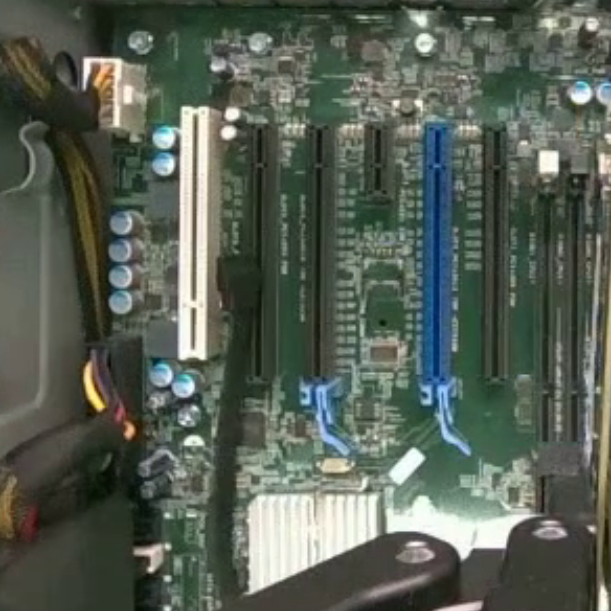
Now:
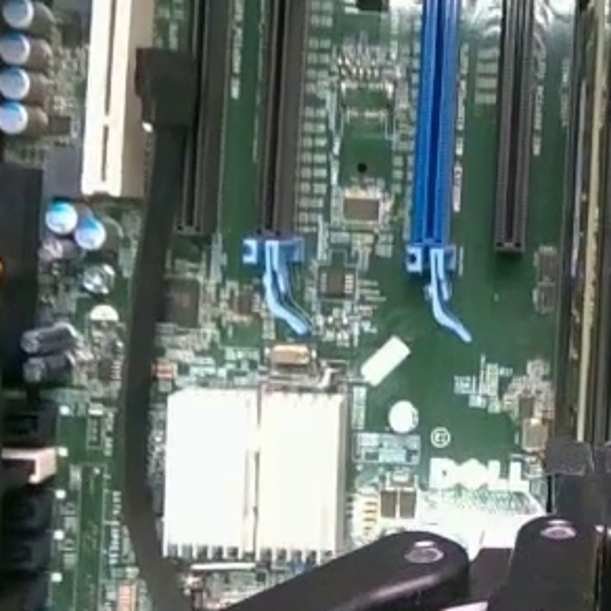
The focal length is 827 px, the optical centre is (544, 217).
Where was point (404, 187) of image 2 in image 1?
[415, 335]
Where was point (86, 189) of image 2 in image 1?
[181, 356]
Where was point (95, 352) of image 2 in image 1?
[188, 471]
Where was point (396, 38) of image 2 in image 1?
[403, 225]
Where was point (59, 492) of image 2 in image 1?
[166, 577]
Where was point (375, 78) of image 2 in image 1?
[389, 255]
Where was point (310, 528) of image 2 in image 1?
hidden
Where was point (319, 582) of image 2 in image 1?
on the gripper
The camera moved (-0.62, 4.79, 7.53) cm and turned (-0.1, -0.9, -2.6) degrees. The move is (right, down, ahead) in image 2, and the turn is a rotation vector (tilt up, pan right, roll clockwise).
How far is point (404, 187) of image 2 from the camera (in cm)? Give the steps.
Same point in image 1: (415, 335)
Lens distortion: small
With the camera's turn undone = (415, 335) rotated by (0.1, 0.9, 2.6) degrees = (423, 328)
Disparity in y = 328 - 187 = 141 px
Pixels from centre = 328 - 217 = 111 px
Depth = (focal length * move down - pixels from centre * move ahead) / disparity = (827 * 4.79 - 111 * 7.53) / 141 = (3961.33 - 835.83) / 141 = 3125.5 / 141 = 22.2 cm
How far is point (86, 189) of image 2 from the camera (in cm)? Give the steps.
Same point in image 1: (181, 356)
Lens distortion: small
With the camera's turn undone = (181, 356) rotated by (0.1, 0.9, 2.6) degrees = (191, 337)
Disparity in y = 337 - 189 = 148 px
Pixels from centre = 337 - 217 = 120 px
Depth = (focal length * move down - pixels from centre * move ahead) / disparity = (827 * 4.79 - 120 * 7.53) / 148 = (3961.33 - 903.6) / 148 = 3057.73 / 148 = 20.7 cm
